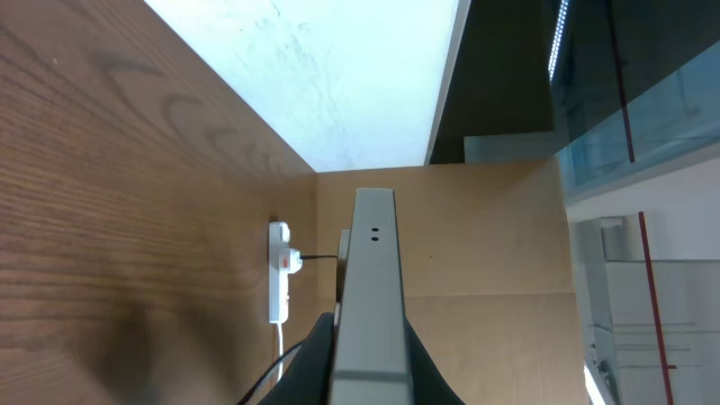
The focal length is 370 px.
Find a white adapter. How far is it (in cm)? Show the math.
Position in the image: (284, 257)
Edges: (285, 223), (285, 321)
Size in the image = 321 - 223 = 98 px
True size ~ 20.6 cm
Depth = focal length * true size / size in the image = 370 * 20.6 / 98 = 77.8 cm
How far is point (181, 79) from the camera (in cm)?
47.3
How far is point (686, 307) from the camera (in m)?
2.787
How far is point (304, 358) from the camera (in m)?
0.069
